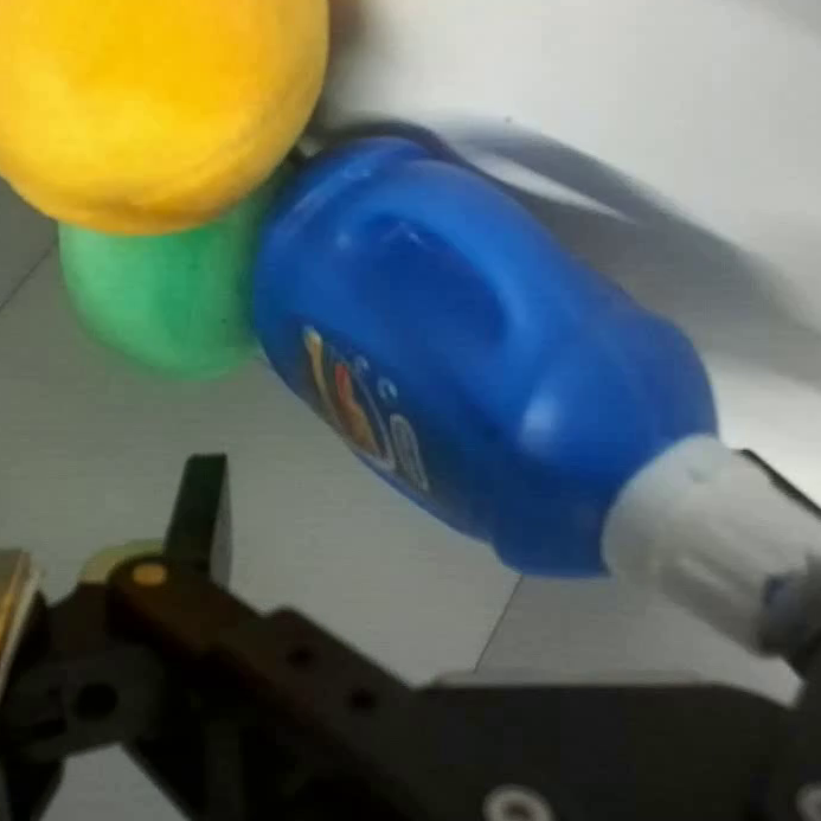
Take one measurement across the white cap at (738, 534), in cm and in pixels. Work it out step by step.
Physical span: about 2.5 cm
Opposite edges: (690, 611), (772, 482)
Span in pixels = sqrt((772 - 690)^2 + (611 - 482)^2) = 153 px
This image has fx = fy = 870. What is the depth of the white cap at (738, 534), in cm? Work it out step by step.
Depth = focal length * physical span / span in pixels = 870 * 2.5 / 153 = 14.2 cm
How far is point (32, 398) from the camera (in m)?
0.318
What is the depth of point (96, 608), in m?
0.113
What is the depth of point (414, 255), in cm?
16.0
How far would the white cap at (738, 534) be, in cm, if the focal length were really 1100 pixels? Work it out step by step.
Depth = focal length * physical span / span in pixels = 1100 * 2.5 / 153 = 18.0 cm
